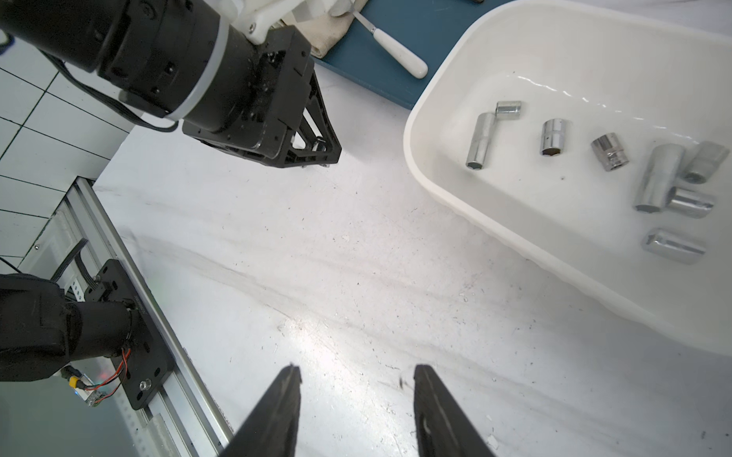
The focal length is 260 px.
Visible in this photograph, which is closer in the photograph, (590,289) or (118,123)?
(590,289)

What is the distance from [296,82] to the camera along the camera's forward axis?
153 mm

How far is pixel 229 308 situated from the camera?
30.9 cm

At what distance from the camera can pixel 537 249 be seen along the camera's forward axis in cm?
17.1

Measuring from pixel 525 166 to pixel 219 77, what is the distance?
0.249m

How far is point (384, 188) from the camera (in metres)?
0.285

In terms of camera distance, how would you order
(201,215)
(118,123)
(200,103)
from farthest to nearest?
(118,123) → (201,215) → (200,103)

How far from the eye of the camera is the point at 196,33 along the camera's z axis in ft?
0.397

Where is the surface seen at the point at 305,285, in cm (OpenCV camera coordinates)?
(-6.7, 5.9, 28.7)

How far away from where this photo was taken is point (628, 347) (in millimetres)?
200

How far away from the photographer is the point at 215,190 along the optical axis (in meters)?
0.358

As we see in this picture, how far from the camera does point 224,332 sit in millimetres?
304

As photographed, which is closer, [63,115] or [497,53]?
[497,53]

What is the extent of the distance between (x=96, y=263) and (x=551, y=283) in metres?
0.589

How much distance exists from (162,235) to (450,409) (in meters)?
0.434

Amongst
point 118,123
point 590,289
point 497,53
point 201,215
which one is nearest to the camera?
point 590,289

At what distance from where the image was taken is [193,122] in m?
0.140

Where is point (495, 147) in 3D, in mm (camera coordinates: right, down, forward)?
(125, -73, 259)

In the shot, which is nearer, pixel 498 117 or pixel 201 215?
pixel 498 117

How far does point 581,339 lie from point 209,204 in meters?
0.424

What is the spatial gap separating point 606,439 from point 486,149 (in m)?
0.225

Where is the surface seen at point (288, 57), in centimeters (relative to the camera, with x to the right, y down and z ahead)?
(-4.3, -8.8, 14.4)

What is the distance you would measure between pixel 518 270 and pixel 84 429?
21.53 inches
